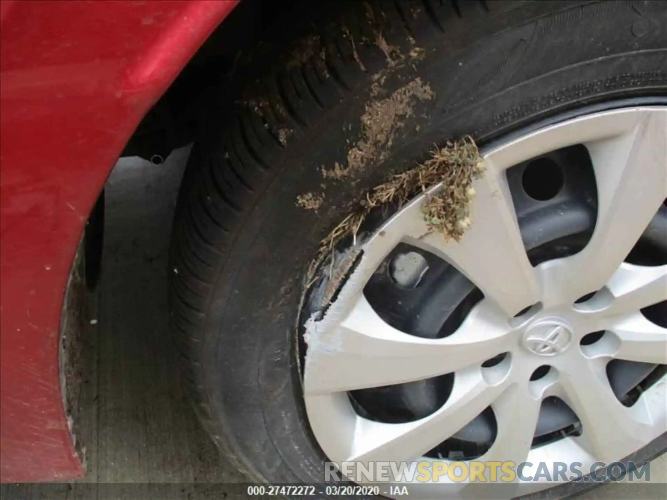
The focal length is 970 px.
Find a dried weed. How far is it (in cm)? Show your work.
Position in the image: (418, 181)
Edge pixels: (309, 273), (483, 166)
Size in pixels = sqrt((483 - 309)^2 + (273 - 166)^2) = 204 px
Actual size ≈ 16.4 cm
Depth = focal length * actual size / size in pixels = 970 * 16.4 / 204 = 78.0 cm
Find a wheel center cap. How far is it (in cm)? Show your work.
Position in the image: (548, 336)
Edge pixels: (521, 341), (571, 333)
Size in pixels = sqrt((571 - 521)^2 + (341 - 333)^2) = 51 px
Actual size ≈ 4.6 cm
Depth = focal length * actual size / size in pixels = 970 * 4.6 / 51 = 87.5 cm
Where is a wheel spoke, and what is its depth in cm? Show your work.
Position in the image: (396, 350)
Edge pixels: (308, 363), (508, 333)
Size in pixels = sqrt((508 - 308)^2 + (363 - 333)^2) = 202 px
Actual size ≈ 17.9 cm
Depth = focal length * actual size / size in pixels = 970 * 17.9 / 202 = 86.0 cm
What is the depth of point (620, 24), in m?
0.754
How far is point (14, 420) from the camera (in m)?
0.789
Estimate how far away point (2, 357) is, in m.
0.752
